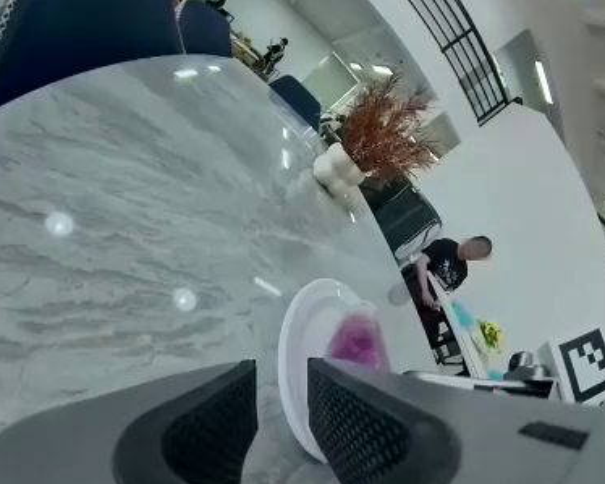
How far into the scene is the plate at (300, 345), counting from the camera? (in inches) Leave out the unit. 7
Quick one: depth of the point at (151, 118)? (in inches) Leave out the unit. 8
Farther one, the point at (442, 178) or the point at (126, 63)? point at (442, 178)
How much more remote from the camera is the point at (282, 33) than the point at (280, 287)? (in inches) Leave out the unit. 212
Is the point at (115, 219) in front of the point at (469, 178), as seen from the camera? True or false? true
Distance, the point at (151, 118) to the plate at (300, 345)? (in inches) Leave out the unit. 10
distance the point at (280, 287) and the point at (282, 33)
(in inches) Leave out the unit. 314
